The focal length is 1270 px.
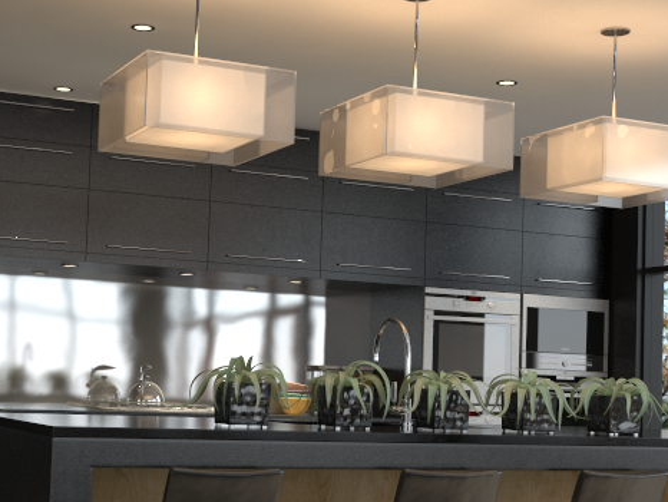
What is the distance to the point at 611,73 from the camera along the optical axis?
612cm

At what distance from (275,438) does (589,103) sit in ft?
11.4

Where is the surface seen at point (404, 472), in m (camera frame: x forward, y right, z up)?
(4.01, 0.22, -0.70)

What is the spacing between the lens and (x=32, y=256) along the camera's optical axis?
6748 mm

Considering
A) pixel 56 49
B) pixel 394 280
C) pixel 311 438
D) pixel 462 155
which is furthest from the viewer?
pixel 394 280

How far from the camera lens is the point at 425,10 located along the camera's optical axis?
5175 mm

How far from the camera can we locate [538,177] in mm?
5343

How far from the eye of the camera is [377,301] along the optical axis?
8355 millimetres

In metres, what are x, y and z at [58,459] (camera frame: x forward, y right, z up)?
(3.62, -0.80, -0.61)

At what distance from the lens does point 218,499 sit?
147 inches

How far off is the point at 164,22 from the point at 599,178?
193cm

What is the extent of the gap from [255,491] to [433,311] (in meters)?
4.18

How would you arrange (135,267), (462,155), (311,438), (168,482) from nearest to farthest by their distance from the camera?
(168,482) < (311,438) < (462,155) < (135,267)

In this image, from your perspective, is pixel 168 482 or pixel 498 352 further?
pixel 498 352

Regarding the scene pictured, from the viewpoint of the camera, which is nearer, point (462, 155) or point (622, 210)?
point (462, 155)

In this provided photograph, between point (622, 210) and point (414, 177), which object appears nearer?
point (414, 177)

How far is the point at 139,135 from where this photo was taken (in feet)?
14.6

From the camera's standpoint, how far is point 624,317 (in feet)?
27.4

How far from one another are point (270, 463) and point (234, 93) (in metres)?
1.26

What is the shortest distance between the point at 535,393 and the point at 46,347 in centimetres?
372

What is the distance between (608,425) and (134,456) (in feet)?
6.47

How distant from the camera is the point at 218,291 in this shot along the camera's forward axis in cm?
796

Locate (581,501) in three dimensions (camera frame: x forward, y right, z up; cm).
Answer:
(434, 84, -86)
